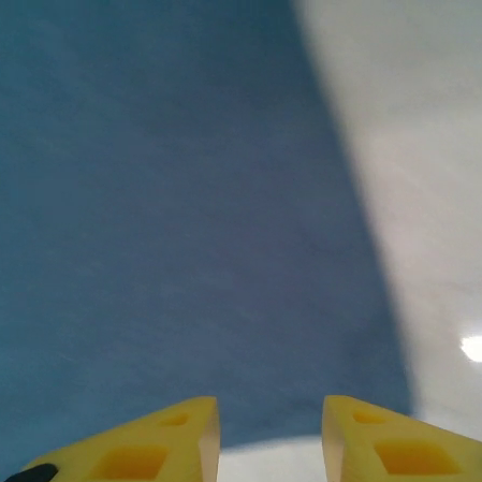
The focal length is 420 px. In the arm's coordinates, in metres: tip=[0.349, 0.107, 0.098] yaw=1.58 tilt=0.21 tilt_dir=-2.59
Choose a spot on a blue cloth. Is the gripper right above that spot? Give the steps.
Blue cloth: at (146, 235)
Going straight down, the gripper lands at: (290, 286)
Offset right in the image: about -0.061 m
Offset up in the image: about 0.021 m
Image right, in the arm's axes = (cos(yaw), sin(yaw)) = (cos(1.58), sin(1.58)) = (-0.009, 1.000)
Image up, in the arm's axes = (-sin(yaw), cos(yaw)) = (-1.000, -0.009)
Move = offset right * image right + offset up * image up = -0.061 * (-0.009, 1.000) + 0.021 * (-1.000, -0.009) = (-0.020, -0.061) m
New position = tip + move = (0.349, 0.107) + (-0.020, -0.061) = (0.329, 0.046) m
Length of the move = sqrt((-0.020)^2 + (-0.061)^2) = 0.064 m
Lined up (within 0.02 m)? 0.064 >= 0.02, so no
